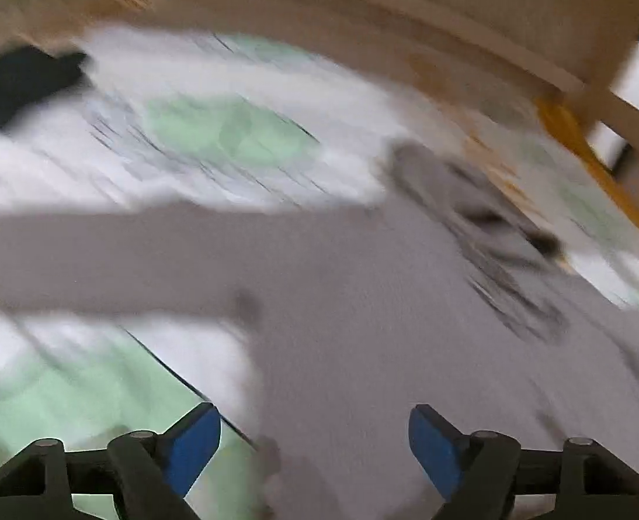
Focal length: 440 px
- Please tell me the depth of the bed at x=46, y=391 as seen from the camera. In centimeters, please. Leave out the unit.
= 19.4
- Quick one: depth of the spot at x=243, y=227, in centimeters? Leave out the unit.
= 36.0
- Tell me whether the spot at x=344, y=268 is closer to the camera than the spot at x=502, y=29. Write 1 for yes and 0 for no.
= 1
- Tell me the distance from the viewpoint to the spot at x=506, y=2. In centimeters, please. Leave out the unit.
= 112.4
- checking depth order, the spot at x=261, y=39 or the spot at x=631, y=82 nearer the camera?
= spot at x=261, y=39
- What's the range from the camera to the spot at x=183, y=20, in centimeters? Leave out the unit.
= 98.3
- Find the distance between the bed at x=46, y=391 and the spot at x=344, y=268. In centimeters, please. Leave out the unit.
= 23.9
